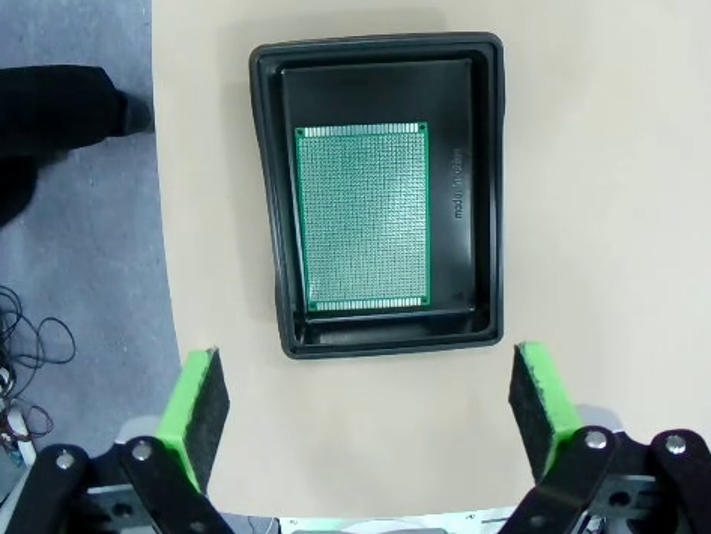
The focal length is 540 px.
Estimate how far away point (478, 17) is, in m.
0.310
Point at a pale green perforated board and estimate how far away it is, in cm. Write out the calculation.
Pixel: (363, 175)
Edges: (361, 125), (368, 308)
Span in pixels = sqrt((368 - 361)**2 + (308 - 125)**2) = 183 px
True span ~ 11.8 cm
Depth = focal length * true span / span in pixels = 540 * 11.8 / 183 = 34.8 cm
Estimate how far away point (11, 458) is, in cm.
137.7
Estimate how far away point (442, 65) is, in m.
0.309
